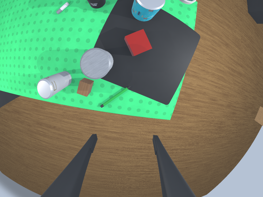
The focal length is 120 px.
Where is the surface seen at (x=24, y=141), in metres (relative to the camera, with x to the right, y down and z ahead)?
(-1.747, 0.699, 1.203)

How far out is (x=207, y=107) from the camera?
126.5cm

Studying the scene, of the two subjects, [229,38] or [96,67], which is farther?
[229,38]

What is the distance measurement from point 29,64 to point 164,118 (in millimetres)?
583

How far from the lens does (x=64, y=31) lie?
0.293 metres

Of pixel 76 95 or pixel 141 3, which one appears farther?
pixel 76 95

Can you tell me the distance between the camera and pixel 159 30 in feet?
1.063

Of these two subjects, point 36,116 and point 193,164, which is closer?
point 36,116

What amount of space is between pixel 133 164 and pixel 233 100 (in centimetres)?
181.3

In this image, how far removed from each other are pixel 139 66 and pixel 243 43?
190.0 cm

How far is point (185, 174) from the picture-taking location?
1820 millimetres

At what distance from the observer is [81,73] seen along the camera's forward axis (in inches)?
13.84

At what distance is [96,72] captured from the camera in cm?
25.1

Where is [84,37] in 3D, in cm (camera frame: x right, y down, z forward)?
(-14.8, -19.5, 31.1)

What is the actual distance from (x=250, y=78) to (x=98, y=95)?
2334 mm

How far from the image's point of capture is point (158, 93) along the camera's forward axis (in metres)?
0.403

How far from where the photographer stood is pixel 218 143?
1.604 meters
